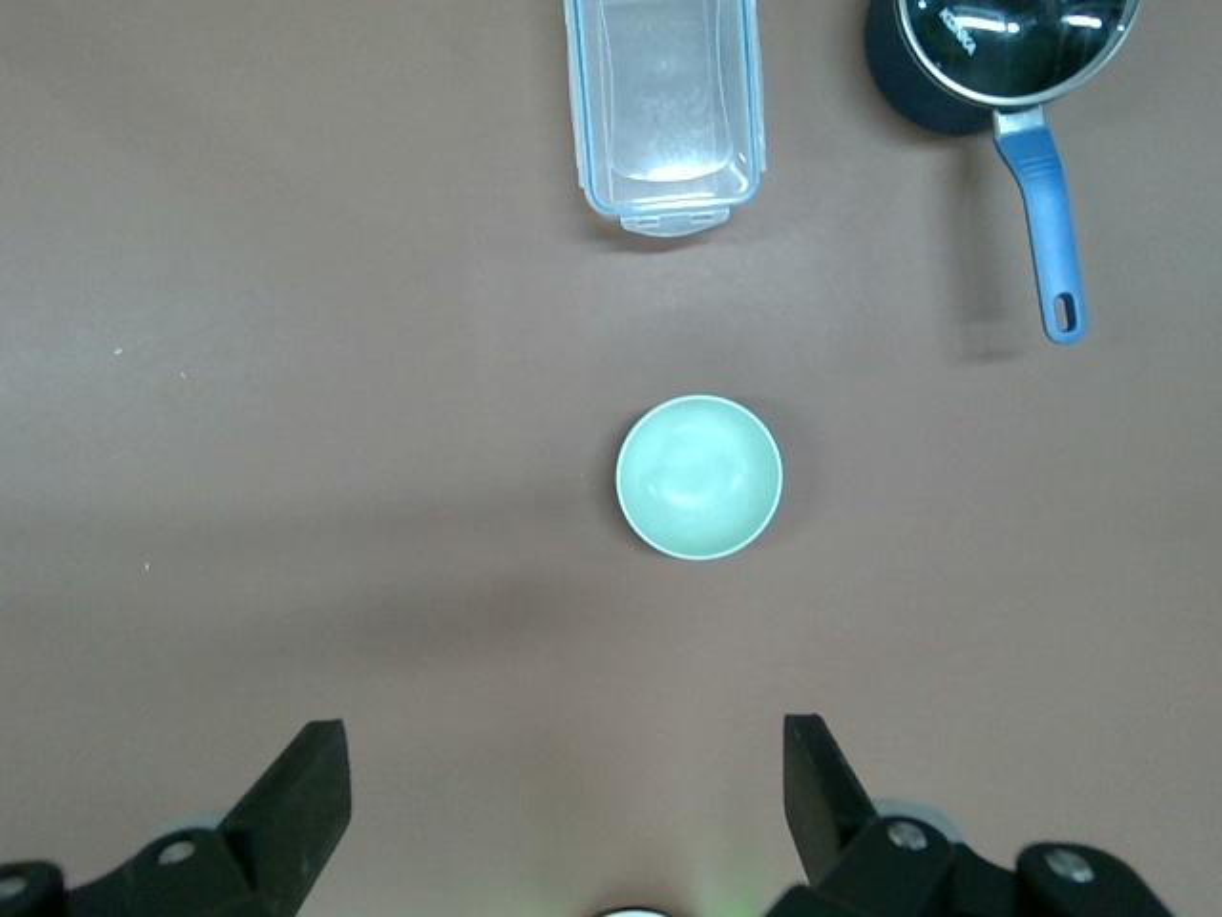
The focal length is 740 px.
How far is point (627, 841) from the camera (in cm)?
69.4
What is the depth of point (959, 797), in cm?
68.4
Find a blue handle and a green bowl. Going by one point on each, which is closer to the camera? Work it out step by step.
Blue handle: at (1028, 151), depth ≈ 53.5 cm
Green bowl: at (697, 472), depth ≈ 64.0 cm
Comparison: 53.5 < 64.0
Answer: blue handle
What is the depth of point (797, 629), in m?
0.665
